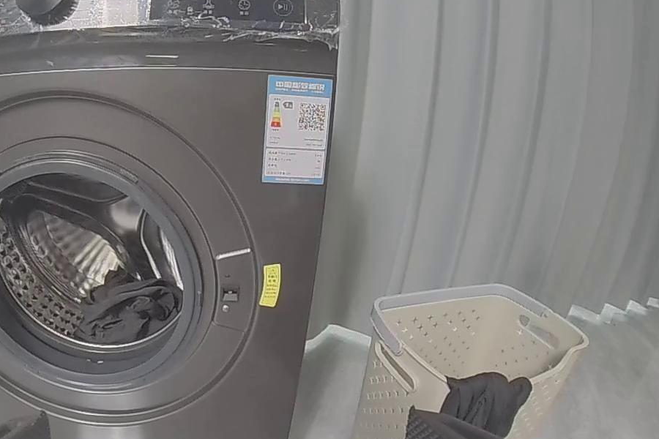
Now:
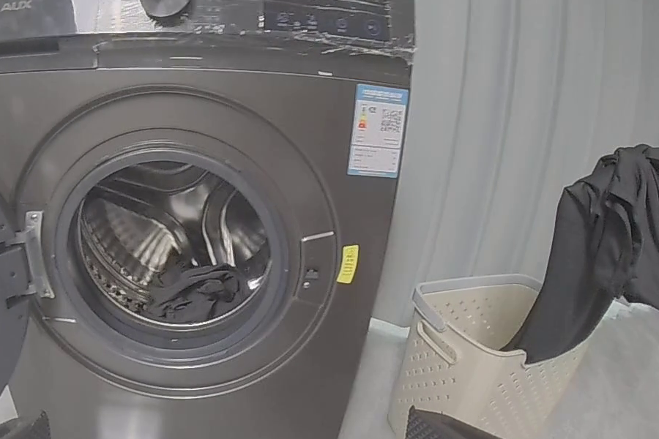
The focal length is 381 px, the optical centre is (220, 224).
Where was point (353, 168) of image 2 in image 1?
[268, 175]
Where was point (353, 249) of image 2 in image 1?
[275, 269]
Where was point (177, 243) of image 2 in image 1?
[117, 255]
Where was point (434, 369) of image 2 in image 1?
[392, 395]
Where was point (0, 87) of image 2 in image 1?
out of view
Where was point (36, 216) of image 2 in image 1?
out of view
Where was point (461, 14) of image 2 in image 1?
[432, 3]
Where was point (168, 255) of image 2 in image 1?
[107, 268]
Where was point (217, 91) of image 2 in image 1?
[106, 93]
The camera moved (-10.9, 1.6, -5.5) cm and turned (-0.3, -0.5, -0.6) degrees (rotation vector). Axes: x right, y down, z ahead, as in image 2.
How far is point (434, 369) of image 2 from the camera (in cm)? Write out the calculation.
In image 1: (392, 395)
Lens distortion: too large to triangulate
Depth ≈ 62.4 cm
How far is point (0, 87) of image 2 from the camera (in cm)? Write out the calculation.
In image 1: out of view, so can't triangulate
Depth ≈ 42.6 cm
